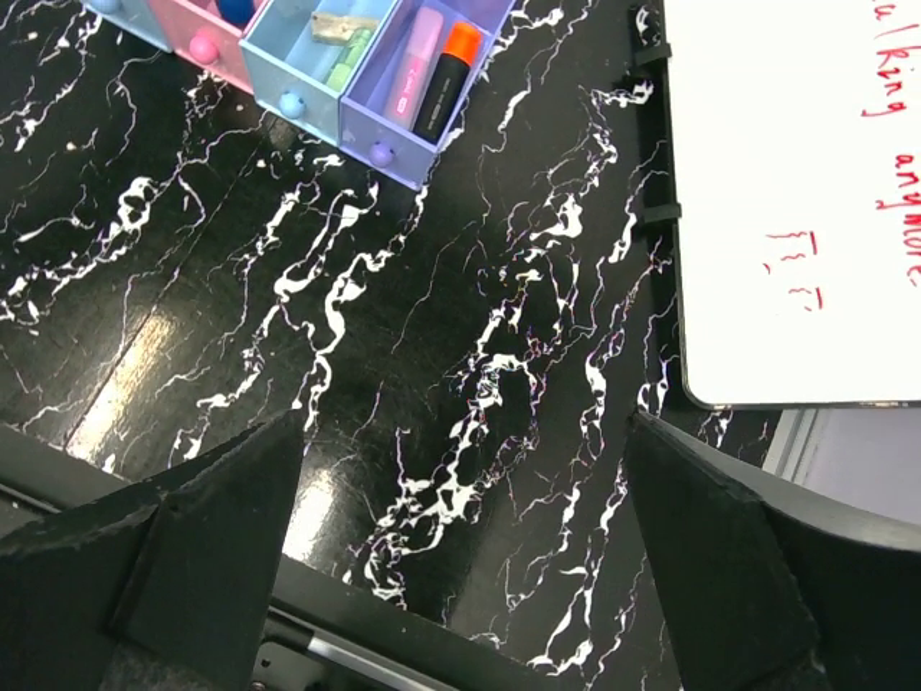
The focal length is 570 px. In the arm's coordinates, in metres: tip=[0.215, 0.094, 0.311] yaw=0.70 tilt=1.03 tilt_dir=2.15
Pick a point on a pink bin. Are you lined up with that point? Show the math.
Pink bin: pixel (199, 36)
Spot straight below the gripper: (391, 434)
Gap right in the picture ≈ -0.144 m
Gap up in the picture ≈ 0.284 m
Picture right, in the arm's axes = (cos(yaw), sin(yaw)) = (cos(0.70), sin(0.70)) = (0.765, 0.644)
Picture up, in the arm's axes = (-sin(yaw), cos(yaw)) = (-0.644, 0.765)
Move = gap right * picture right + gap up * picture up = -0.144 * (0.765, 0.644) + 0.284 * (-0.644, 0.765) = (-0.293, 0.125) m
Goal = tip + move = (0.215, 0.094) + (-0.293, 0.125) = (-0.078, 0.219) m
Distance to move = sqrt((-0.293)^2 + 0.125^2) = 0.319 m
Lined up (within 0.02 m)? 0.319 >= 0.02, so no
